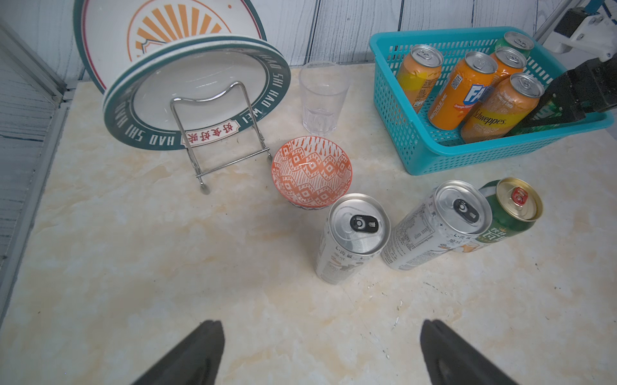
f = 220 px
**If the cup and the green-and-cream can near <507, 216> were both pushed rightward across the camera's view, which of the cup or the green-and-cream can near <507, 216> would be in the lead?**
the green-and-cream can

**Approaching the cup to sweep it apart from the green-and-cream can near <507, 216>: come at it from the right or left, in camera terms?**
right

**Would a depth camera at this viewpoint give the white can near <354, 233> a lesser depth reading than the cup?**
yes

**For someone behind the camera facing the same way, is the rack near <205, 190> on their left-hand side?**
yes

